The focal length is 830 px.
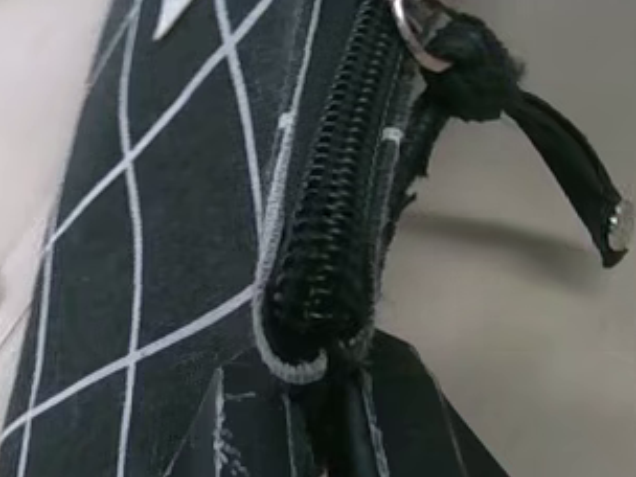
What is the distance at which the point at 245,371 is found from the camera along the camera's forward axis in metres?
0.08

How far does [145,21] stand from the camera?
0.640 feet

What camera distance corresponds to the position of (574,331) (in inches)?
5.46

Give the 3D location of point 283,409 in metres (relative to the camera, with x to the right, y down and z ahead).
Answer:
(-0.003, 0.015, 0.072)

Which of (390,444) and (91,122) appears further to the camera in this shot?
(91,122)

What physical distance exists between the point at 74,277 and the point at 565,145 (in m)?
0.11

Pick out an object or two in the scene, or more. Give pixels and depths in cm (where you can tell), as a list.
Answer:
- zipper [321,214]: 7.7 cm
- pull cord [544,151]

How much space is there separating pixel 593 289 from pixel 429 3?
72 millimetres

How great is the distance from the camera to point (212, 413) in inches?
2.80

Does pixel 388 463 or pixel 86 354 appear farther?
pixel 86 354

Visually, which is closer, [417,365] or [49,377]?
[417,365]

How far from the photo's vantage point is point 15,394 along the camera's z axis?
0.592 ft

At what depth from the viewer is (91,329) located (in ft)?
0.55

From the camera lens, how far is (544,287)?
0.476ft

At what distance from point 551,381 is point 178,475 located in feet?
0.27

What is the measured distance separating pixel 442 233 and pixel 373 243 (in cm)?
8.2

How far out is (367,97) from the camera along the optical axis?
0.08 meters

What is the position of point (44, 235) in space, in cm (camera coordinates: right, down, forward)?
(-7.1, -0.1, 20.9)
